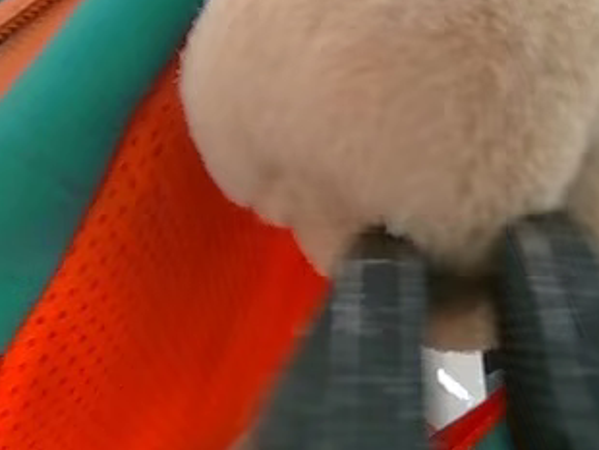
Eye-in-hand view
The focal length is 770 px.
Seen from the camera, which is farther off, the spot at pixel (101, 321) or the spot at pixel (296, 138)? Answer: the spot at pixel (101, 321)
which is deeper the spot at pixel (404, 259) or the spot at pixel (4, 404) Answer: the spot at pixel (4, 404)
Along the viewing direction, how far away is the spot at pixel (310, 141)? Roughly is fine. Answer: 8 cm
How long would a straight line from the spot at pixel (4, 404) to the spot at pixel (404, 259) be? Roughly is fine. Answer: 7 cm
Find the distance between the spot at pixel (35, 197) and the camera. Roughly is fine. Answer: 11 cm
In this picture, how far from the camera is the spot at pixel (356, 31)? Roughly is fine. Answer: 8 cm
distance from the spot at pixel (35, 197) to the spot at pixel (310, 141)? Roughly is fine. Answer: 5 cm
